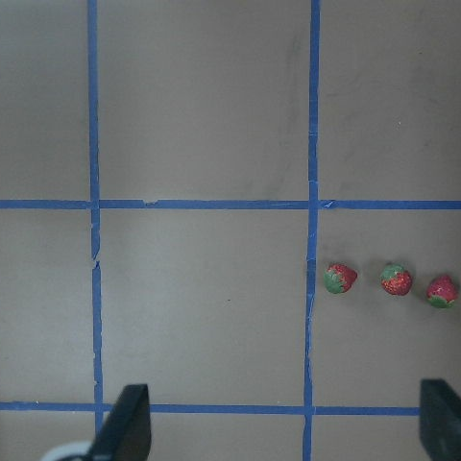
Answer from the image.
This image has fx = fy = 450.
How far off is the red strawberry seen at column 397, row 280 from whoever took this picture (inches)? 18.5 inches
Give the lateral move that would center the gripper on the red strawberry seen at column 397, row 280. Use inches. 5.6 inches right
